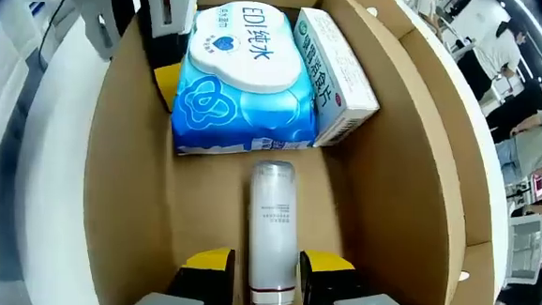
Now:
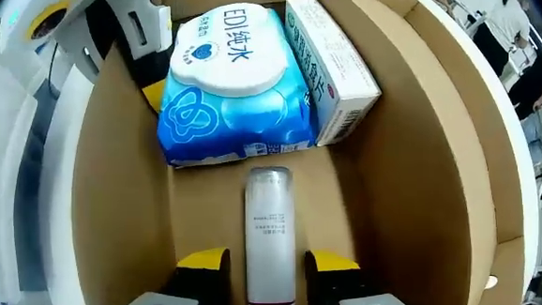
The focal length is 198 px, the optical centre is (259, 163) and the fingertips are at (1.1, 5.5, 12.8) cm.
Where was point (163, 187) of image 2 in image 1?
[165, 172]
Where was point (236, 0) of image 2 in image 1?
out of view
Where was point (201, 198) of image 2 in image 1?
[202, 186]
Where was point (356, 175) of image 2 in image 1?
[346, 177]
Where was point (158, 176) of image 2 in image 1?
[162, 162]
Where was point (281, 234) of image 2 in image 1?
[286, 223]
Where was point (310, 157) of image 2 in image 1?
[307, 156]
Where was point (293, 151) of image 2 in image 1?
[293, 149]
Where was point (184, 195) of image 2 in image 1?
[185, 182]
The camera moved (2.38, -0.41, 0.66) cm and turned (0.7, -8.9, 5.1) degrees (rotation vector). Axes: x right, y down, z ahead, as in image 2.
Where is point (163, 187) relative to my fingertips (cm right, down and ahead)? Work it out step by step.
Same point in image 1: (165, 172)
Lens distortion: small
Without the rotation = (165, 172) rotated by (-0.7, 8.9, -5.1) degrees = (201, 180)
Disparity in x = 201 - 163 = 38 px
Pixels from centre = 201 - 259 = -58 px
Depth = (focal length * move right - pixels from centre * move ahead) / disparity = (198 * 2.38 - (-58) * 0.66) / 38 = (471.24 - (-38.28)) / 38 = 509.52 / 38 = 13.4 cm
Right of the camera ≈ -7.1 cm
Down from the camera ≈ 1.8 cm
Offset = (right, down, depth) - fingertips = (-7.1, 1.8, 13.4) - (1.1, 5.5, 12.8) = (-8.2, -3.7, 0.6) cm
Between the fingers? no
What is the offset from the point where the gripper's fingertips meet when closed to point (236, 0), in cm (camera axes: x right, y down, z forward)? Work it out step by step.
Same point in image 1: out of view, so can't triangulate
Estimated depth ≈ 13.6 cm
Right of the camera ≈ -2.1 cm
Down from the camera ≈ -15.1 cm
Offset = (right, down, depth) - fingertips = (-2.1, -15.1, 13.6) - (1.1, 5.5, 12.8) = (-3.2, -20.6, 0.8) cm
Between the fingers? no
